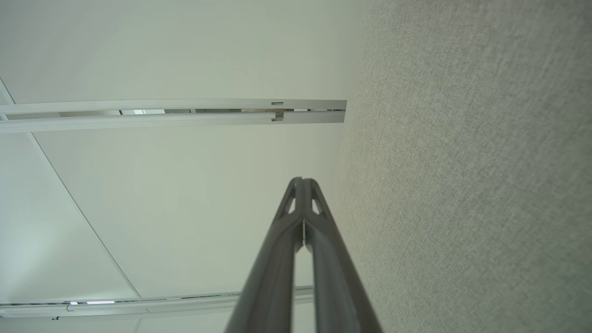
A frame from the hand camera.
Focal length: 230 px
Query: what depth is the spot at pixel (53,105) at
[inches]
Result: Roughly 17 in
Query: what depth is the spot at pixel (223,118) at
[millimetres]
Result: Roughly 470 mm
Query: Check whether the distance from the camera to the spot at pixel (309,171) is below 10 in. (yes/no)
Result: No
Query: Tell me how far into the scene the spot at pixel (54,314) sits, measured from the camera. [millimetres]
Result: Roughly 749 mm
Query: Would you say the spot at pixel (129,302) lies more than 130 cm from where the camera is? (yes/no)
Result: No
